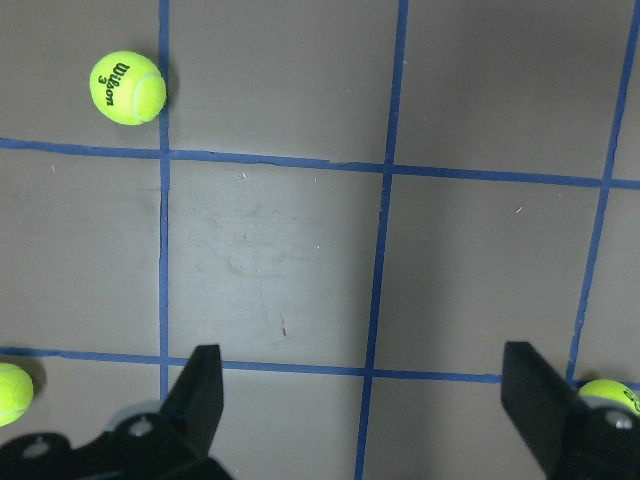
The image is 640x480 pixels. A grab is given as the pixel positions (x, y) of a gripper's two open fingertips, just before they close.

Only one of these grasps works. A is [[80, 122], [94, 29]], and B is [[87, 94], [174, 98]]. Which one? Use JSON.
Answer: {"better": "B", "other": "slips"}

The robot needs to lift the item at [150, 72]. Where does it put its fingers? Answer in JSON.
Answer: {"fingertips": [[122, 134], [140, 42]]}

